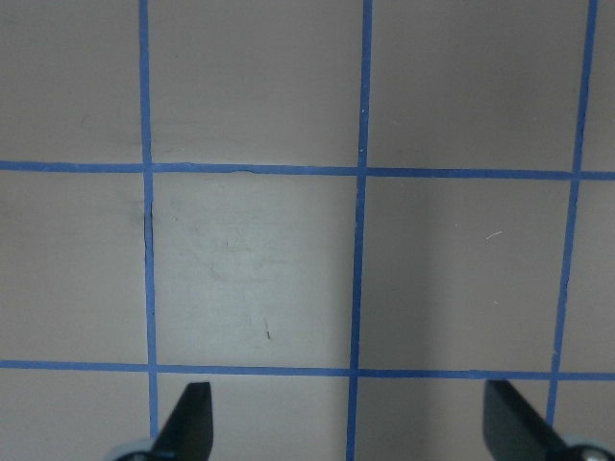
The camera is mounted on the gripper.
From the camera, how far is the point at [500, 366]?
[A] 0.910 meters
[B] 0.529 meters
[B]
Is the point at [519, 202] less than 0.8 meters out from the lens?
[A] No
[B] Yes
[B]
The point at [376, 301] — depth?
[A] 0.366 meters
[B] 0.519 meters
[B]
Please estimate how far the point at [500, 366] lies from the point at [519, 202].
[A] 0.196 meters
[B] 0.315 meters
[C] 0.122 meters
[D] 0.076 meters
[A]
